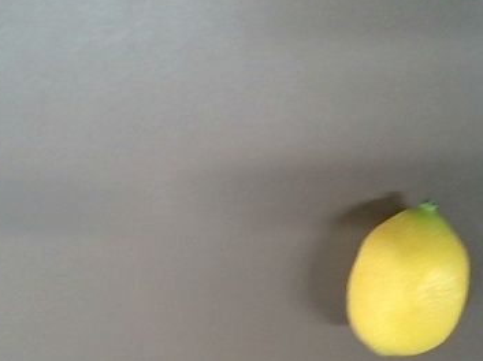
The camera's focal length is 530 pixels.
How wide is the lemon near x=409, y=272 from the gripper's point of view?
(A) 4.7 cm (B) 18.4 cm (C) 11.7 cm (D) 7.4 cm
(D)
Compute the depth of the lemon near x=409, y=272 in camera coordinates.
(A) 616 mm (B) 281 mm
(B)
